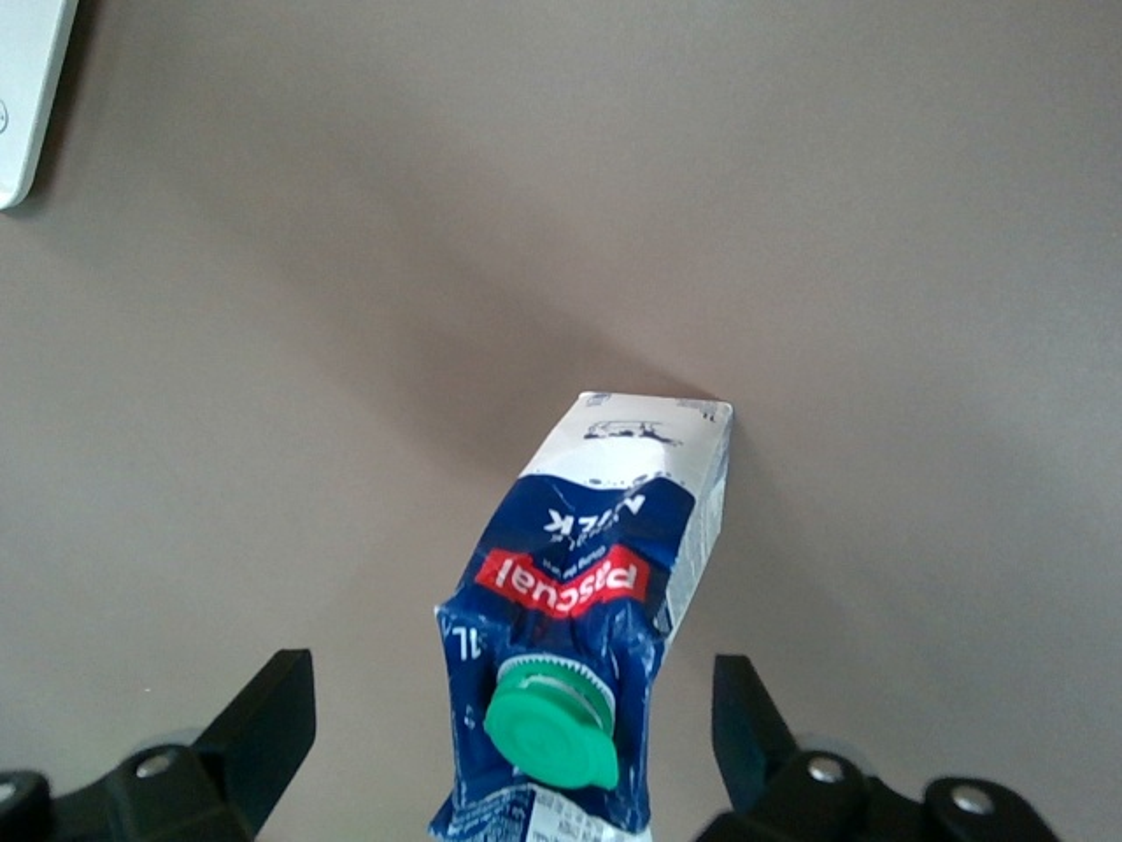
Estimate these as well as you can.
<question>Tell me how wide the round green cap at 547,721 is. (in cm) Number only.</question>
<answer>3.1</answer>
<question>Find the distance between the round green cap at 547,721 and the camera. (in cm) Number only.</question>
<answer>15.6</answer>
